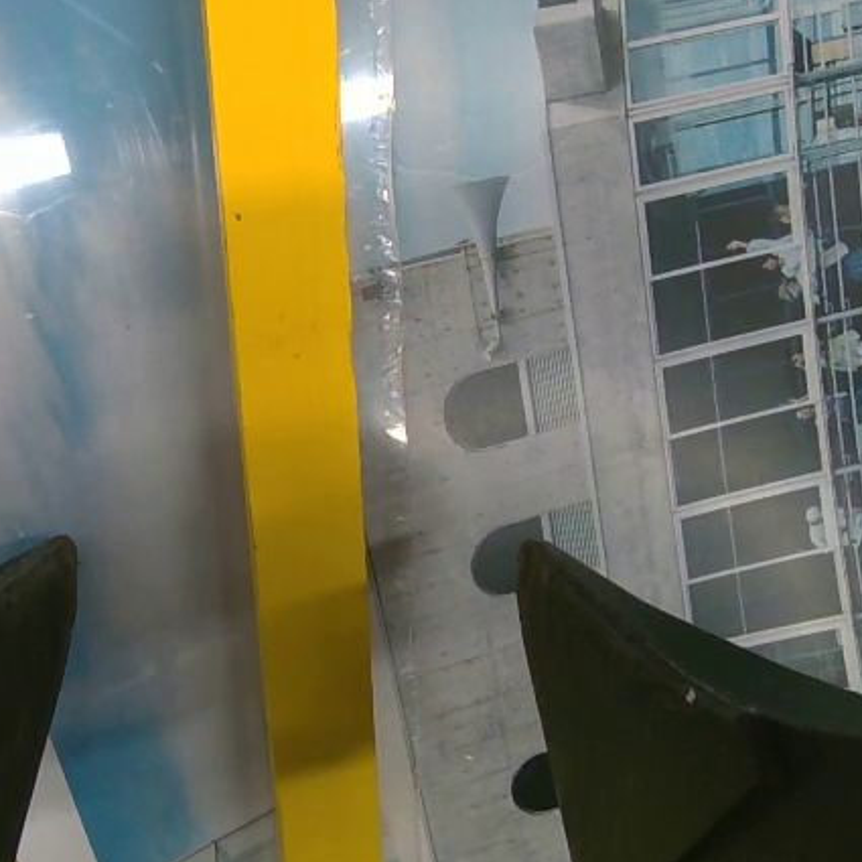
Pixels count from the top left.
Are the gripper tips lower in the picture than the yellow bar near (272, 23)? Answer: Yes.
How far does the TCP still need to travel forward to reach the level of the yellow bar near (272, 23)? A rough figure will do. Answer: Something like 5 centimetres.
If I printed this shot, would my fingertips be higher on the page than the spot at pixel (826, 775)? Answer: Yes.
